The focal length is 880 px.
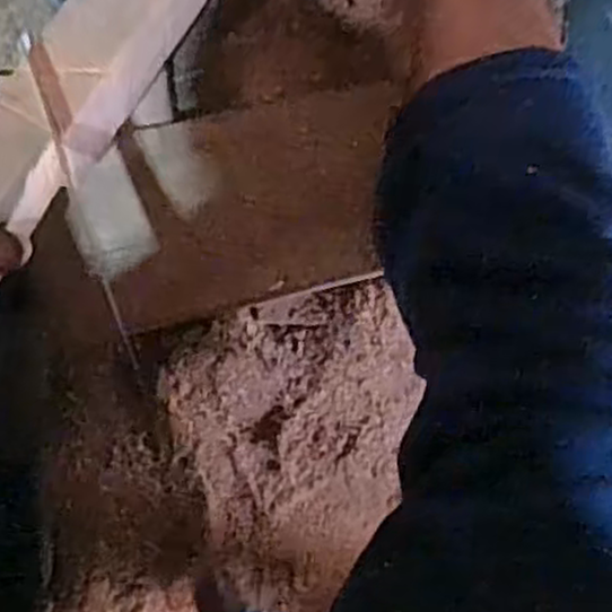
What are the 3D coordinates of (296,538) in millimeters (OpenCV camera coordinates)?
(-7, 160, 590)

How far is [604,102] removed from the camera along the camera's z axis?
66.1cm

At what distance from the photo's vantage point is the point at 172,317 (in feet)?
1.829

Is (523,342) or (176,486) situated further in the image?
(176,486)

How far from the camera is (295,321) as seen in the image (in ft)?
1.966

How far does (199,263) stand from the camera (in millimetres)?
551

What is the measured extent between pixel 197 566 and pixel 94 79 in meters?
0.314

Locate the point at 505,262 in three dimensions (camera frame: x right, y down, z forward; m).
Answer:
(0.093, -0.019, 0.426)

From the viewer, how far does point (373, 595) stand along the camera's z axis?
16.11 inches

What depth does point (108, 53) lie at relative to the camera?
1.493 feet

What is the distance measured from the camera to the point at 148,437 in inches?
22.72

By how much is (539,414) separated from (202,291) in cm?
24.2

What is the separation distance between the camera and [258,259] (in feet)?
1.846

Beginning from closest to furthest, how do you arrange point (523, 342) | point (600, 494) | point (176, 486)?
point (600, 494) < point (523, 342) < point (176, 486)

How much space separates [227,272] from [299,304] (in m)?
0.064

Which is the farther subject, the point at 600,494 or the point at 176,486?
the point at 176,486

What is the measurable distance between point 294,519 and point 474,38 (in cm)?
31.9

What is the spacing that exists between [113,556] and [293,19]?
0.380 meters

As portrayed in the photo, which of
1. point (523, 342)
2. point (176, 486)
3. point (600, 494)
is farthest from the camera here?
point (176, 486)

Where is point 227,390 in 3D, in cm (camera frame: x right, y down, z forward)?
(-5.4, 5.8, 59.2)

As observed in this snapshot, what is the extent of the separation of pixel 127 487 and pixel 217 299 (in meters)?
0.139

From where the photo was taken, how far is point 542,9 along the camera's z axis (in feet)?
1.709
